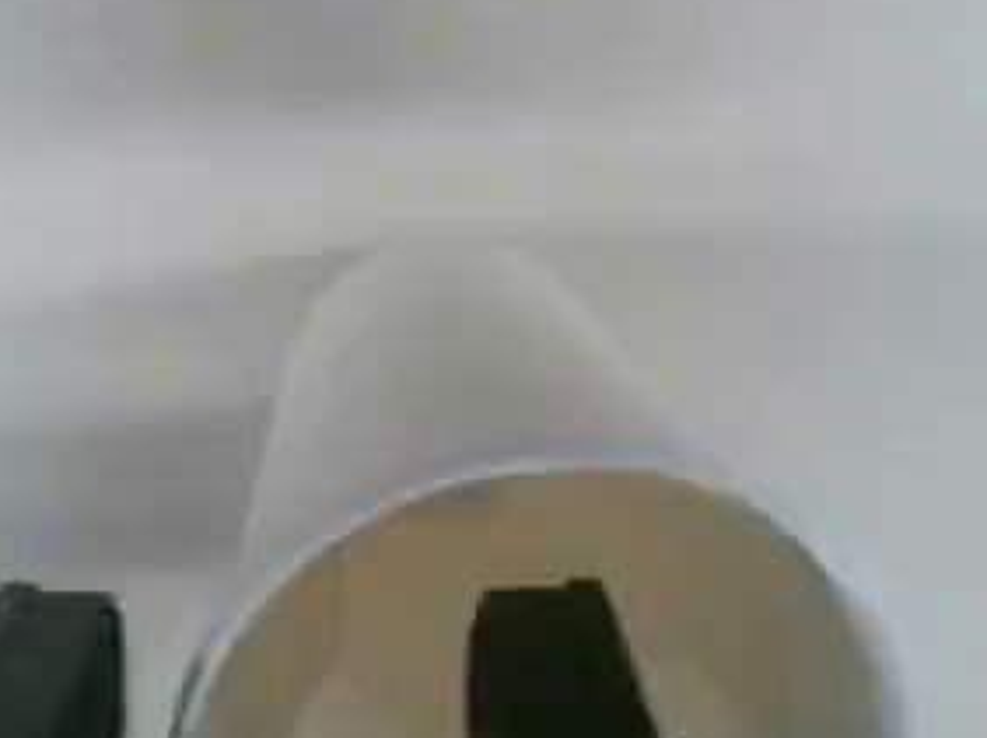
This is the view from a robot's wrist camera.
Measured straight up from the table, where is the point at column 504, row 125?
Measured up from the table, the point at column 504, row 125 is at 0 mm.
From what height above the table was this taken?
The lens's height over the table is 219 mm.
